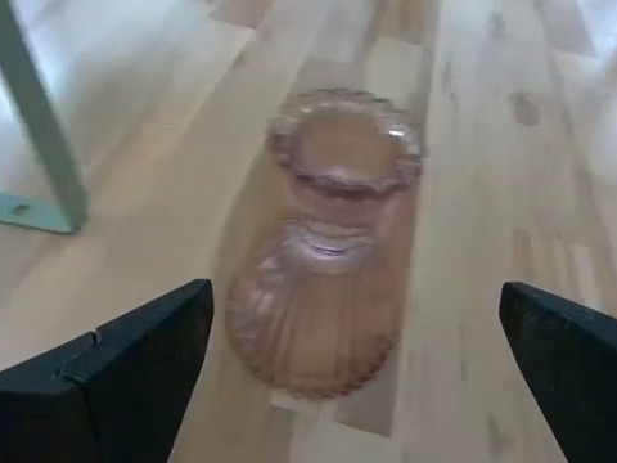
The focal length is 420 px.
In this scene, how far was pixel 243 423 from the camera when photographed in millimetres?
141

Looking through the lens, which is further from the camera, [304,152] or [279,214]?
[279,214]

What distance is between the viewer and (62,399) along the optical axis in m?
0.055

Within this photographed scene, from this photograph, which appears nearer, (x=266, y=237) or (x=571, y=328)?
(x=571, y=328)

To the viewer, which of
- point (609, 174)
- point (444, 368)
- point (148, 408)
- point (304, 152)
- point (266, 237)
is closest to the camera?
point (148, 408)

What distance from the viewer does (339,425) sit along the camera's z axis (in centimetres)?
14.4

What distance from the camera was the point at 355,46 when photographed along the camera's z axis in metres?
0.304

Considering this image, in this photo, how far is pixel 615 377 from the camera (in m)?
0.068

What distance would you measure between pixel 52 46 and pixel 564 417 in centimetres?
32.5

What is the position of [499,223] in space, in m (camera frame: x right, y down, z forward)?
(0.097, -0.004, 0.210)

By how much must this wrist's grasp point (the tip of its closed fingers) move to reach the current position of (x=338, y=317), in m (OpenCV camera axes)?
(-0.001, 0.015, 0.060)

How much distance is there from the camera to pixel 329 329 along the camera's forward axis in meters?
0.166

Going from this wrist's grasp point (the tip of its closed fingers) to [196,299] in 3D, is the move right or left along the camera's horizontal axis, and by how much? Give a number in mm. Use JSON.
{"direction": "left", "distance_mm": 39}

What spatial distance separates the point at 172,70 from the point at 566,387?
0.266 m

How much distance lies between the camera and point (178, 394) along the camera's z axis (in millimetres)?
88

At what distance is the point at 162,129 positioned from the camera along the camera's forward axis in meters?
0.230

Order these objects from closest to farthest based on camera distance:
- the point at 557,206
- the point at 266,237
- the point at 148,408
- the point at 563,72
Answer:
the point at 148,408 < the point at 266,237 < the point at 557,206 < the point at 563,72

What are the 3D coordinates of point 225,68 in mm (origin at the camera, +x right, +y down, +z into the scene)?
(-54, -106, 272)

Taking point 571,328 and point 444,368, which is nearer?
point 571,328

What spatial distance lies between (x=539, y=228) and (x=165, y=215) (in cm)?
18.5

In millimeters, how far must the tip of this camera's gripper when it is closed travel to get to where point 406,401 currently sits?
63

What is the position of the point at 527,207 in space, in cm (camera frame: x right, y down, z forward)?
(11.7, -1.3, 21.8)

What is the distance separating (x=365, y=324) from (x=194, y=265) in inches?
2.99

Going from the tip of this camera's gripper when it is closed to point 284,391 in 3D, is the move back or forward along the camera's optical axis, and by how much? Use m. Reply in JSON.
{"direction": "forward", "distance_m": 0.040}

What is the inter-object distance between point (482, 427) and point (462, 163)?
0.469 feet

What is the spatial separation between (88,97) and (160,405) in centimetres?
21.8

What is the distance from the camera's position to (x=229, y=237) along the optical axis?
189mm
